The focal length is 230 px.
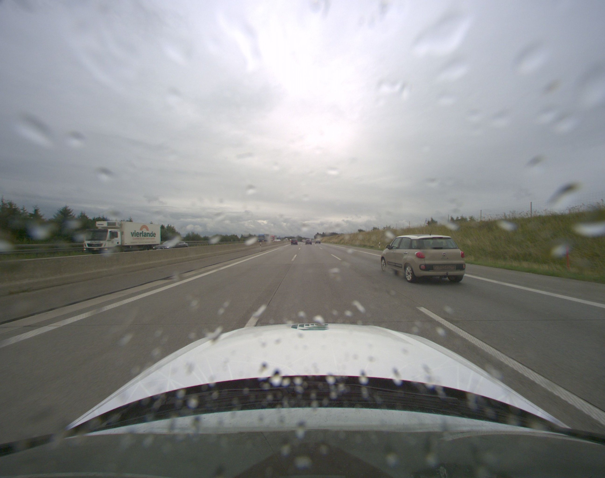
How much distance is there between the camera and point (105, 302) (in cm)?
571

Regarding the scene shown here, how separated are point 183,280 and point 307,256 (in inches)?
456

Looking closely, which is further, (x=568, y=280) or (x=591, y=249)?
(x=591, y=249)

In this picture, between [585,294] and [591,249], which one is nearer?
[585,294]

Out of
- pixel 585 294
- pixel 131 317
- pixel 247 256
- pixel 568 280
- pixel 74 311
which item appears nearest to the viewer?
pixel 131 317

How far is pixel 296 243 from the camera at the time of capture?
6141cm

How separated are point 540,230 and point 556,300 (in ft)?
46.8

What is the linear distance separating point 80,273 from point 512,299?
43.8 ft

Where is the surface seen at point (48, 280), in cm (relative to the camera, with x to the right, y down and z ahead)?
(-809, 131, 709)

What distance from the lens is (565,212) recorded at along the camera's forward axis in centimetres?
1570

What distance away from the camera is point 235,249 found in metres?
25.8

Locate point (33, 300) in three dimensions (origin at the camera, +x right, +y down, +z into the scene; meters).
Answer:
(-6.90, 1.56, 5.72)

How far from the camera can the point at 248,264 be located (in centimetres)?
1379

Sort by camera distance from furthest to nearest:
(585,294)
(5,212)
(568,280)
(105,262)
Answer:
(5,212) → (105,262) → (568,280) → (585,294)

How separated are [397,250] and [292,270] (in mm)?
4904

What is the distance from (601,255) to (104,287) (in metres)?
20.6

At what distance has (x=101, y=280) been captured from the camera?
8.28 meters

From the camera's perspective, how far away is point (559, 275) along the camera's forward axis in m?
8.44

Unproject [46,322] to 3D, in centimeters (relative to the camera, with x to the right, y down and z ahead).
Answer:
(-498, 159, 432)

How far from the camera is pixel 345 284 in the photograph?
7.49 m

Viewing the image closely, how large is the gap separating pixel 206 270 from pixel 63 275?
4997mm

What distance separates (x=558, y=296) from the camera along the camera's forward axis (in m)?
5.70

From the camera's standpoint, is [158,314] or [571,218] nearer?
[158,314]
